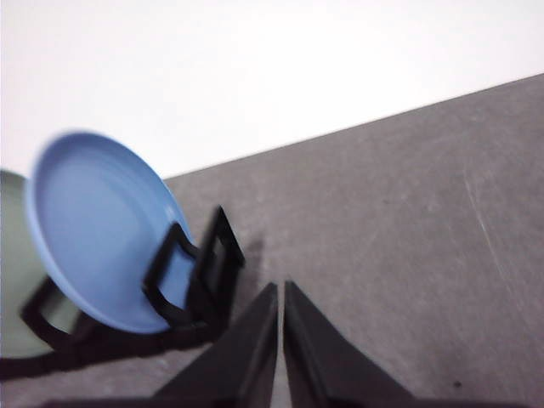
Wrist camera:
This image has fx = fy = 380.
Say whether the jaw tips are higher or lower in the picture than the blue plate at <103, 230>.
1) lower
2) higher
1
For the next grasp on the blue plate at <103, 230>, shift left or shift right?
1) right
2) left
2
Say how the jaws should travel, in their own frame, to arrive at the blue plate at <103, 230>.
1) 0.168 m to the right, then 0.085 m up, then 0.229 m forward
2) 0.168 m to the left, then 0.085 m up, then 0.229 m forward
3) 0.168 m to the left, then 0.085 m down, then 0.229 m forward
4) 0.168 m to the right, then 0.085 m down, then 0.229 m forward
3
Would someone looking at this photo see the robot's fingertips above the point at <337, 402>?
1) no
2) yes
2
